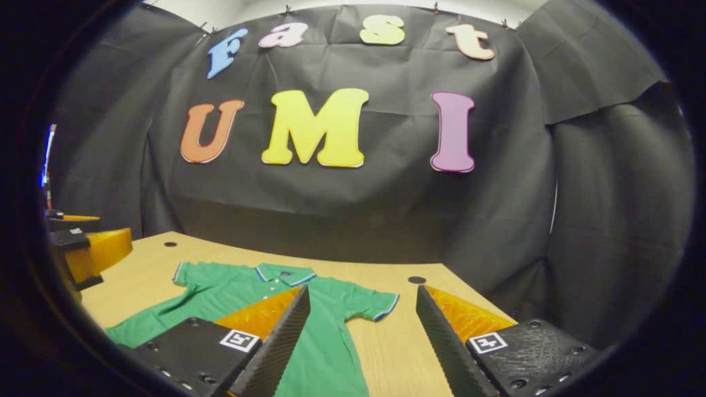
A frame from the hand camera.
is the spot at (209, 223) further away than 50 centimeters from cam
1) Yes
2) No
1
